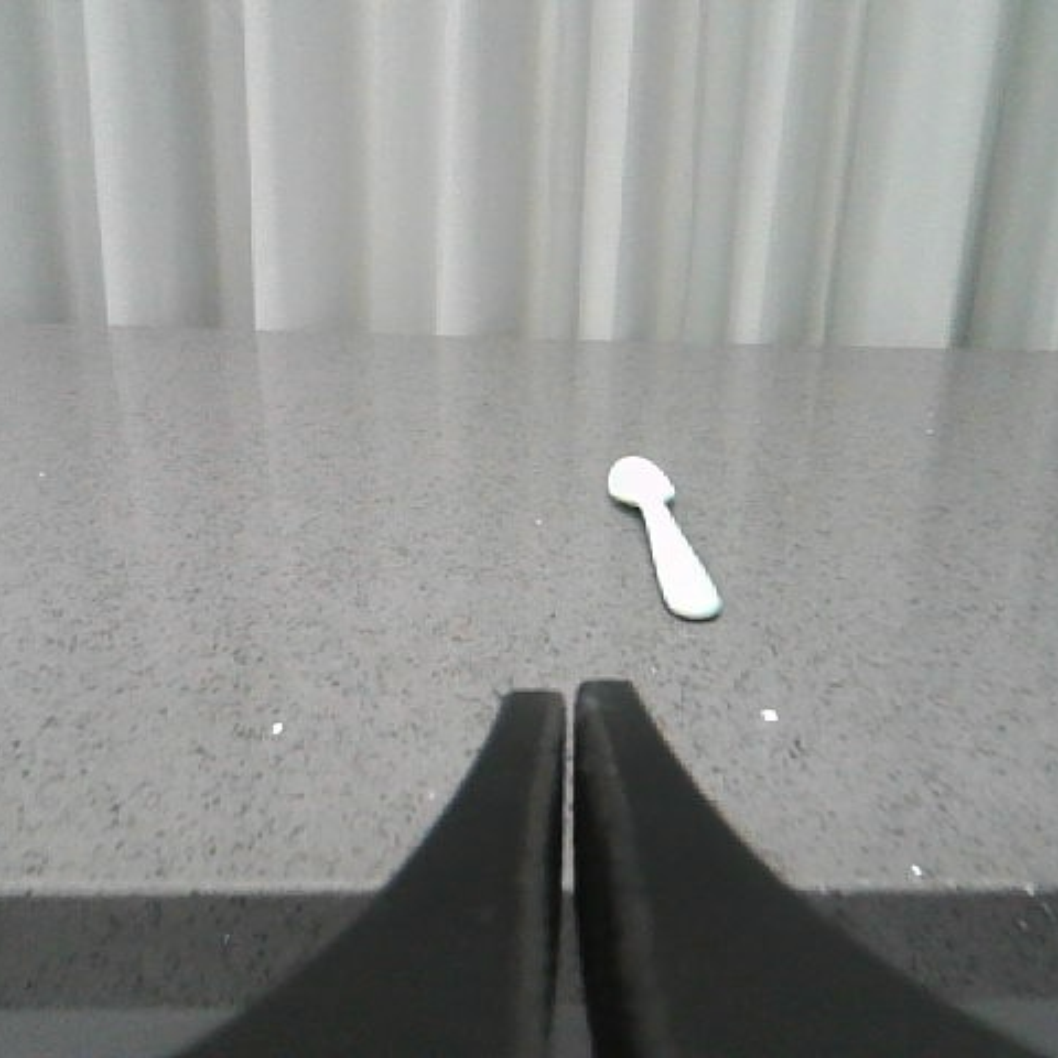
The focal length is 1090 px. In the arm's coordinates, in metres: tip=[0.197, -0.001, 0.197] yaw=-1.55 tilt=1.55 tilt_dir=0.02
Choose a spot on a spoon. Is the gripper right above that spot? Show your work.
Spoon: pixel (638, 483)
Spot straight below the gripper: below the image
Error right in the image ≈ 0.052 m
Error up in the image ≈ 0.394 m
Image right, in the arm's axes = (cos(yaw), sin(yaw)) = (cos(-1.55), sin(-1.55)) = (0.021, -1.000)
Image up, in the arm's axes = (-sin(yaw), cos(yaw)) = (1.000, 0.021)
Move = error right * image right + error up * image up = 0.052 * (0.021, -1.000) + 0.394 * (1.000, 0.021) = (0.395, -0.044) m
Goal = tip + move = (0.197, -0.001) + (0.395, -0.044) = (0.592, -0.045) m
Distance to move = sqrt(0.395^2 + (-0.044)^2) = 0.397 m
Lined up (within 0.02 m)? 0.397 >= 0.02, so no
